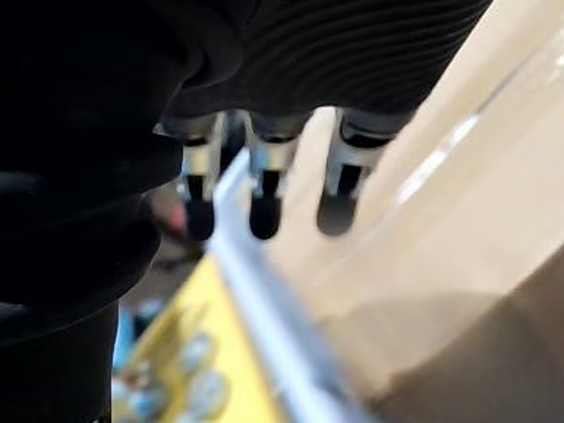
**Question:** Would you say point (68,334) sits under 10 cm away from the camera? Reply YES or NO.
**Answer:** YES

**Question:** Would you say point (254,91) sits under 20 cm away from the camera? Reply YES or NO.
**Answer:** YES

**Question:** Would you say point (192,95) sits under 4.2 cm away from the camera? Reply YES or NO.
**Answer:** NO

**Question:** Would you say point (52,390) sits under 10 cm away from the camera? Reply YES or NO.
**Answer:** YES

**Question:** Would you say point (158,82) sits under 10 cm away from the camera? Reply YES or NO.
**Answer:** YES

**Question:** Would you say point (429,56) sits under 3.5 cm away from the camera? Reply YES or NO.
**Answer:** NO

